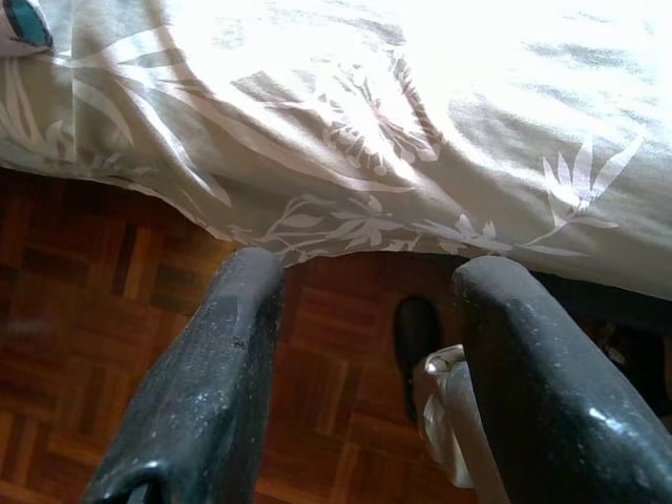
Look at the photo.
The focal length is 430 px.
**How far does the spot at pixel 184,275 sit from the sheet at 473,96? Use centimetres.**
62.6 centimetres

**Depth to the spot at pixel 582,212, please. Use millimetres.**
241 millimetres

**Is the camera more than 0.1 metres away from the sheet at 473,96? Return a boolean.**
True

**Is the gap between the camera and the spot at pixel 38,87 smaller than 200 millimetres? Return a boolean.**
False

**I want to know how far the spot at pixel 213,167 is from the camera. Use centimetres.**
28.6 centimetres

